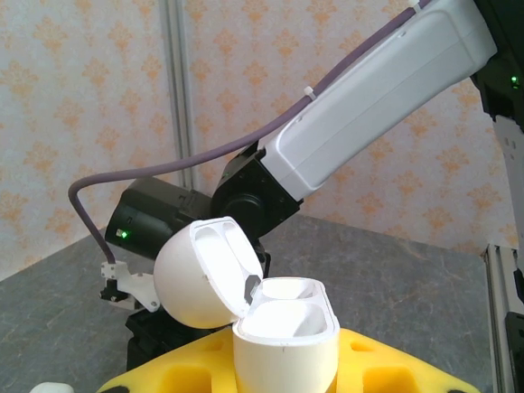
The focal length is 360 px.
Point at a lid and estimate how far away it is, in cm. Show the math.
Location: (207, 266)
Edges: (183, 229), (230, 322)
Span in the image = sqrt((230 - 183)**2 + (322 - 229)**2) = 104 px
Actual span ~ 2.0 cm
Distance = focal length * actual span / span in the image = 360 * 2.0 / 104 = 6.9 cm
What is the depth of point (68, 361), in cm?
42.5
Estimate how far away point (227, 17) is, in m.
0.742
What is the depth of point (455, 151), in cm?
66.1
